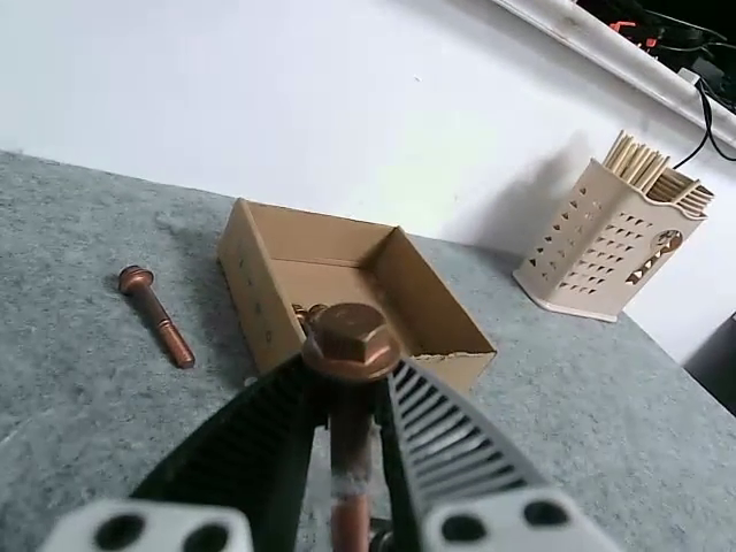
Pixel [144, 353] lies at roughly 28.1 centimeters from the camera.
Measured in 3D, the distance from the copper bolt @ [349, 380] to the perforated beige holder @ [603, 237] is 49.1 centimeters.
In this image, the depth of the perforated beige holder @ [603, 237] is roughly 53.3 centimeters.
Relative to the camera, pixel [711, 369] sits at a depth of 107.2 centimeters.
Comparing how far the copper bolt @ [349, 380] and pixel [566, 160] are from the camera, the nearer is the copper bolt @ [349, 380].
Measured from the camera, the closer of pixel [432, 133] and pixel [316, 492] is pixel [316, 492].
